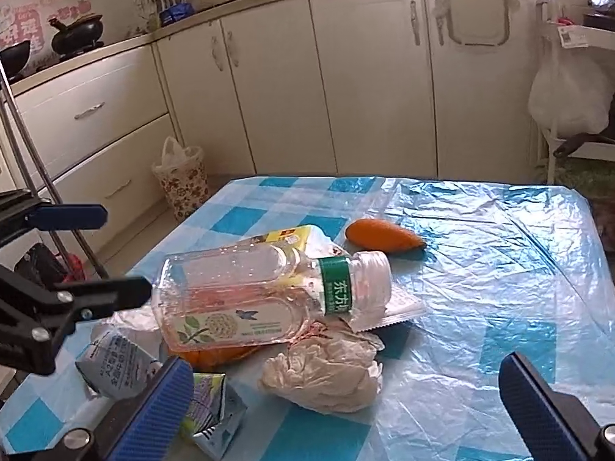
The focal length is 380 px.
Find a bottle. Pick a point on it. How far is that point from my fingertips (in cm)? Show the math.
Where the fingertips would meet: pixel (349, 358), depth: about 12.9 cm
Bottle: pixel (249, 293), depth: about 23.0 cm
Forward = object depth - fingertip depth = 23.0 - 12.9 = 10.1 cm
Right of the fingertips: about -6.2 cm
Down from the fingertips: about -1.2 cm
Total distance = sqrt(forward^2 + right^2 + down^2) = sqrt(10.1^2 + (-6.2)^2 + (-1.2)^2) = 11.9 cm
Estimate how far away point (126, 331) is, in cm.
27.4
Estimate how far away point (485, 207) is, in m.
0.40
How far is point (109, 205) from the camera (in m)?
1.23
